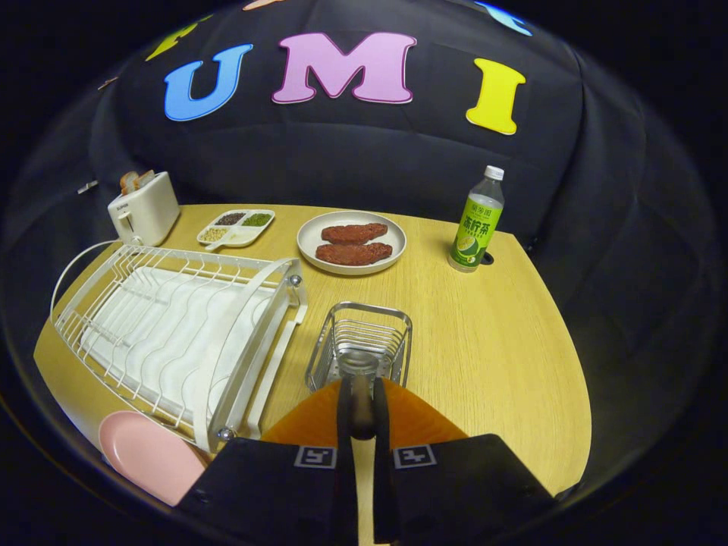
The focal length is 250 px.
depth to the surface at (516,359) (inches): 10.5
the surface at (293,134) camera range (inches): 21.0
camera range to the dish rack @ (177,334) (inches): 10.2
